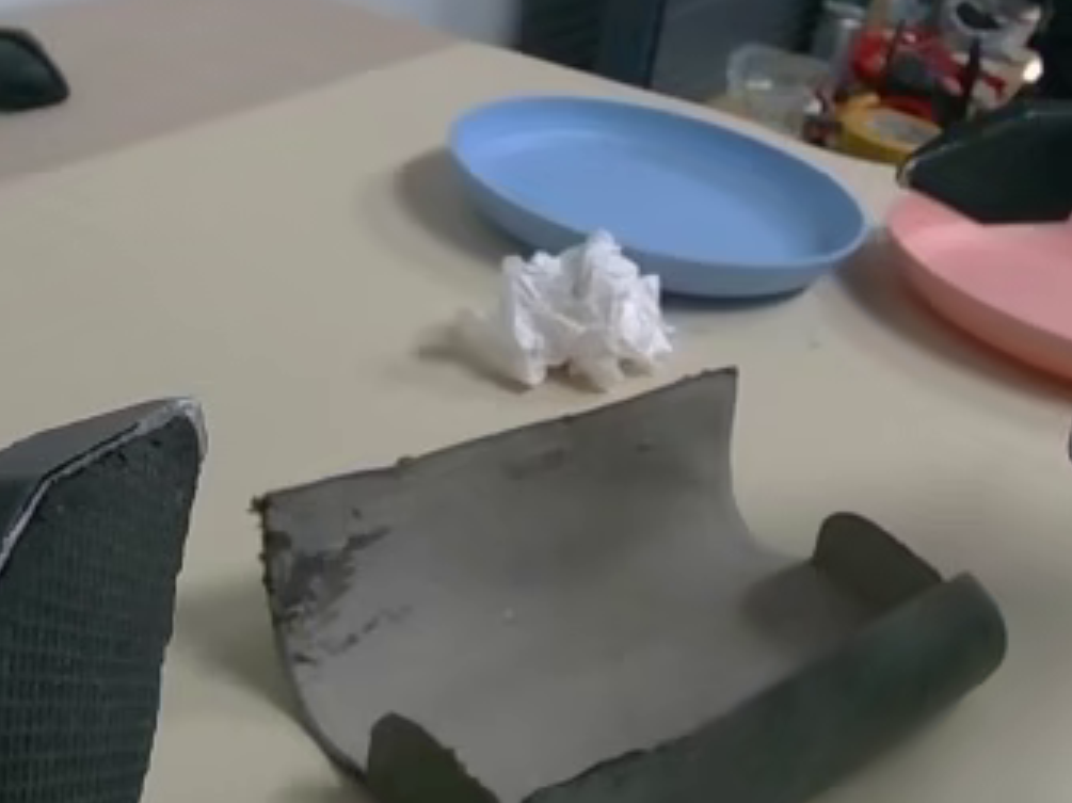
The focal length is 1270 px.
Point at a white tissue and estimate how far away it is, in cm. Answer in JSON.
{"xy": [580, 311], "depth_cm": 44.2}
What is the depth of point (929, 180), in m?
0.272
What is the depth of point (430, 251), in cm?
52.4
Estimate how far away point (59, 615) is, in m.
0.075
